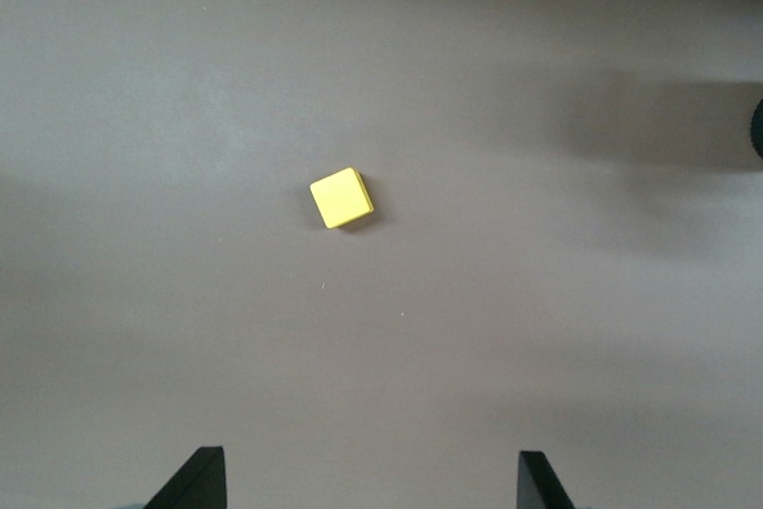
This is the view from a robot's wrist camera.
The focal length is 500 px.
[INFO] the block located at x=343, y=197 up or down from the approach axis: up
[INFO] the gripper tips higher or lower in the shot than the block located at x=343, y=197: lower
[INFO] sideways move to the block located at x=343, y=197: 0.054 m left
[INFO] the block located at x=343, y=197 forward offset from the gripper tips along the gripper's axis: 0.368 m
